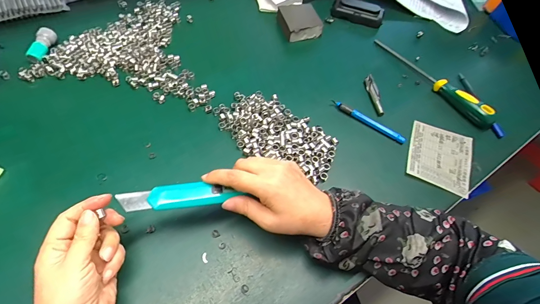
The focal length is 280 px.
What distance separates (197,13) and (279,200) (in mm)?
463

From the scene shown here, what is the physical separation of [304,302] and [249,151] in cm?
19.8

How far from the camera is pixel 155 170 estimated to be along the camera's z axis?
37.7 centimetres

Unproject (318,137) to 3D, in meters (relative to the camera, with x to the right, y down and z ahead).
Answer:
(0.071, -0.021, 0.414)

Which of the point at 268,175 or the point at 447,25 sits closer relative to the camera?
the point at 268,175

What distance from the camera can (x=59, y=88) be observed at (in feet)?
1.416

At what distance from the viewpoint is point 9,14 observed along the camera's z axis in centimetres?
50.0

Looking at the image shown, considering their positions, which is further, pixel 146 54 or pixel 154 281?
pixel 146 54

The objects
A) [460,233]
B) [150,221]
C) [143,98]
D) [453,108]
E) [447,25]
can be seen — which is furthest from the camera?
[447,25]

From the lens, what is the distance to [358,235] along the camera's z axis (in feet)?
0.918

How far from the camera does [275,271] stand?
0.322 metres

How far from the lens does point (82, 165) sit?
1.211 ft

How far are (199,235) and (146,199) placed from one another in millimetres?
86

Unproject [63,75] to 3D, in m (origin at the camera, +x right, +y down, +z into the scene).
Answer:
(-0.326, -0.120, 0.445)

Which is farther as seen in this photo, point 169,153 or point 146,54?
point 146,54

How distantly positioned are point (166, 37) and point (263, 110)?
0.795ft

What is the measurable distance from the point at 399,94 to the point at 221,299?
1.494 feet

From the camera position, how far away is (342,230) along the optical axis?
0.281 m

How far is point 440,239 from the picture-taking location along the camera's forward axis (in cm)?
29.2

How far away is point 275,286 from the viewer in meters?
0.313

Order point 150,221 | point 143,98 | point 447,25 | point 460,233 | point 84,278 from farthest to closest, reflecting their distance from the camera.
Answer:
point 447,25 → point 143,98 → point 150,221 → point 460,233 → point 84,278

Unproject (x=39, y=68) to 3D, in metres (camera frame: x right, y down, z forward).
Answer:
(-0.363, -0.132, 0.444)

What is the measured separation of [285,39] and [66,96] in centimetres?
39.4
